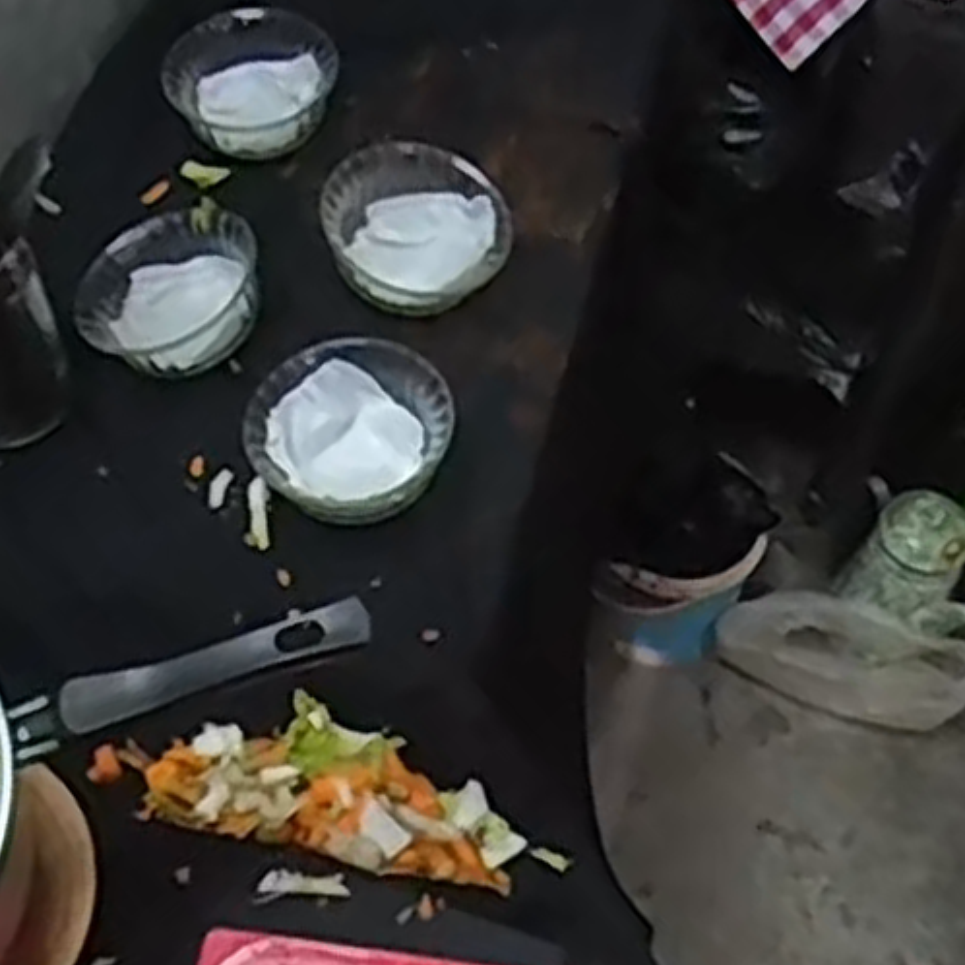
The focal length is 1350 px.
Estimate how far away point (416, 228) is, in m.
0.775
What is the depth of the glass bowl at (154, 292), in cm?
77.9
